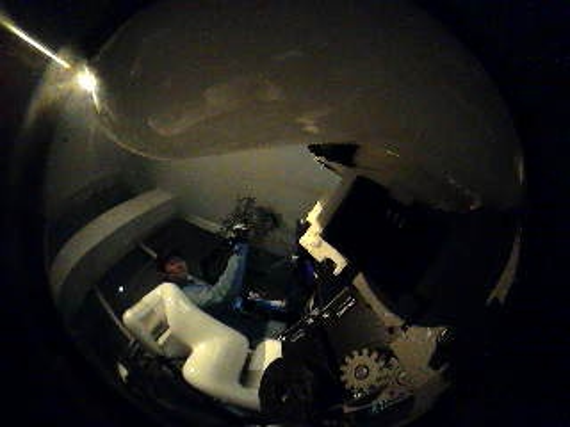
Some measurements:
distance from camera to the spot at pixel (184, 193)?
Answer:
approx. 80.7 in
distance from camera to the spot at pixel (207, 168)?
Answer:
approx. 67.7 in
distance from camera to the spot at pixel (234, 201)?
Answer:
approx. 77.3 in
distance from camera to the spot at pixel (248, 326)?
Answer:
approx. 21.3 in
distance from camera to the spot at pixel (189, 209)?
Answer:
approx. 88.0 in
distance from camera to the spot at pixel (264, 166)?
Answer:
approx. 63.2 in
